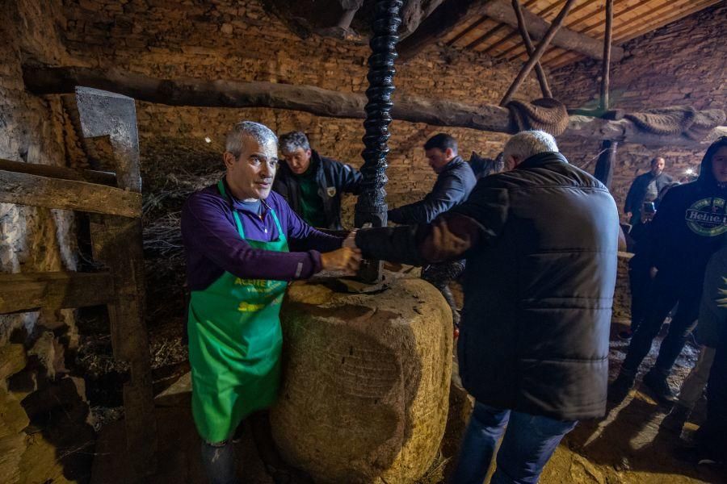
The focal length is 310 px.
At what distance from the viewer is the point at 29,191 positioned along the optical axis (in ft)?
4.38

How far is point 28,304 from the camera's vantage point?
4.77ft

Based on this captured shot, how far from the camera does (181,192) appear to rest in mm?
5070

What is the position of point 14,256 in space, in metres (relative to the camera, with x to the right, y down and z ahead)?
(-2.87, 0.12, 2.56)

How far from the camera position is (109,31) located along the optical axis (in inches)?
192

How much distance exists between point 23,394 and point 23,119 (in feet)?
9.25

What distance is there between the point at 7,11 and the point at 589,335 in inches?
212

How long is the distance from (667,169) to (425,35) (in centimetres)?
722

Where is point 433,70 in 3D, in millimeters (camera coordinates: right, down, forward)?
(1631, -4007, 7262)

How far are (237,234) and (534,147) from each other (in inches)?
61.2

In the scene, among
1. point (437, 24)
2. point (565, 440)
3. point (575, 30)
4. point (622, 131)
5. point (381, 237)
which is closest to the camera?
point (381, 237)

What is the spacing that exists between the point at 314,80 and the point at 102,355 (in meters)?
5.76

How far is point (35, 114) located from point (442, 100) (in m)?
4.94

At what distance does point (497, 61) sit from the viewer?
7855mm

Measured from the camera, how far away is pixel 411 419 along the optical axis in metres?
1.78

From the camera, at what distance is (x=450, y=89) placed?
295 inches

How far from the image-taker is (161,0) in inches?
197

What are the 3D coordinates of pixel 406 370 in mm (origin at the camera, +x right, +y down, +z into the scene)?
(234, 697, 1683)

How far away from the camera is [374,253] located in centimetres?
168

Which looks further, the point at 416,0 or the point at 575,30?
the point at 575,30

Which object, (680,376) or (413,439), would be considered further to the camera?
(680,376)

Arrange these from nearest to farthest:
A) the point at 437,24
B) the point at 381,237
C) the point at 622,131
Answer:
the point at 381,237, the point at 437,24, the point at 622,131

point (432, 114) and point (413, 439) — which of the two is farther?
point (432, 114)
